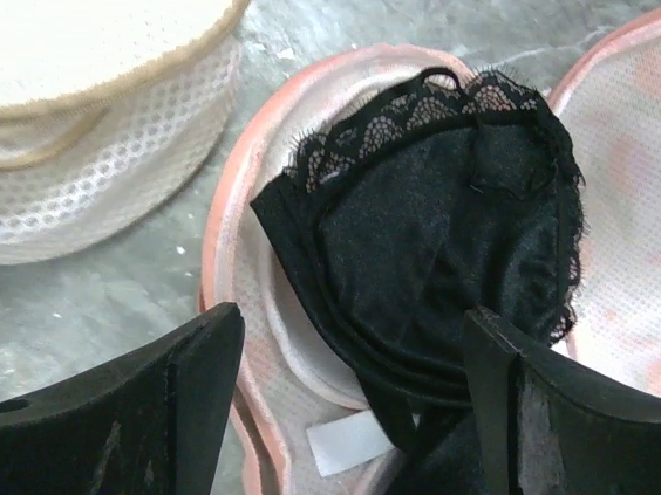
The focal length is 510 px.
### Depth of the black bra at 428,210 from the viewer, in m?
The depth is 0.227 m.

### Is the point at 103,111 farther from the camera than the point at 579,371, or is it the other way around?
Looks like the point at 103,111.

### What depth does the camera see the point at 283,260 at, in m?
Looks like 0.180 m.

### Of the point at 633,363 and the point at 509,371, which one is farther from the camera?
Probably the point at 633,363.

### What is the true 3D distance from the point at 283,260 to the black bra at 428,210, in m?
roughly 0.080 m

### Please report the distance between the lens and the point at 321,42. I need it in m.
Close to 0.242 m.

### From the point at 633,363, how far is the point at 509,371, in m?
Straight line: 0.214 m.

